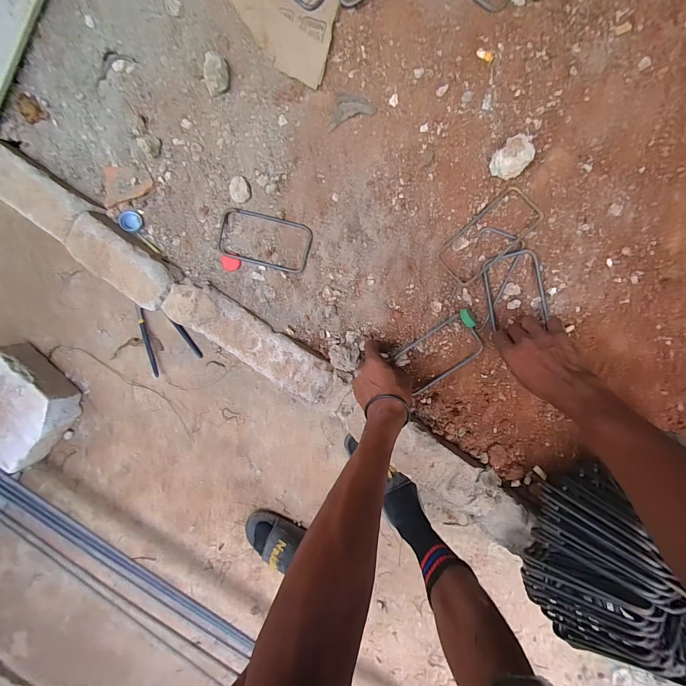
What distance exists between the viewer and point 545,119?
46.1 cm

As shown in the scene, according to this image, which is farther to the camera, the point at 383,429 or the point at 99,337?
the point at 99,337

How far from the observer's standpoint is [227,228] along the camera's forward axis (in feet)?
1.707

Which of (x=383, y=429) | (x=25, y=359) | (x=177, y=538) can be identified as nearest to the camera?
(x=383, y=429)

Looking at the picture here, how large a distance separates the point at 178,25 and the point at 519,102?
0.512m

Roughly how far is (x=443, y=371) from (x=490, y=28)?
0.490 metres

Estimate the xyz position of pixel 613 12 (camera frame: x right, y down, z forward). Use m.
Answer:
(0.368, -0.448, 0.438)

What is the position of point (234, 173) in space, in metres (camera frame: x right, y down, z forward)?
(-0.170, -0.266, 0.510)

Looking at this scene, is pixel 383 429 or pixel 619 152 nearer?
pixel 383 429

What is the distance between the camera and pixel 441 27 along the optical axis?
45.1cm

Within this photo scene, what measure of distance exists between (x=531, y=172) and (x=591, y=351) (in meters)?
0.281

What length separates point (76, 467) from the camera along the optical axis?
832mm

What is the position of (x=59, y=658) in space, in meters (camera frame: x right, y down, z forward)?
(-0.859, 0.957, 0.992)

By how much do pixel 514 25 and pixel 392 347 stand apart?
477mm

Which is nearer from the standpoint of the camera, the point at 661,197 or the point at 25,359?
the point at 661,197

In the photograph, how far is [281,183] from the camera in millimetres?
504

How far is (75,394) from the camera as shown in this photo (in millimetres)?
757

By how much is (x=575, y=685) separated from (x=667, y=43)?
1277mm

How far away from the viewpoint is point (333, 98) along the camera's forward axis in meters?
0.479

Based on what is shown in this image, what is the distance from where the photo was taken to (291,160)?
1.623 ft

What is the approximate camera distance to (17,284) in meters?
0.727

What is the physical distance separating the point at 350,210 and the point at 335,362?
0.237m

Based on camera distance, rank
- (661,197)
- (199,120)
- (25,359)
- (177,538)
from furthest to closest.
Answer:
(177,538)
(25,359)
(199,120)
(661,197)
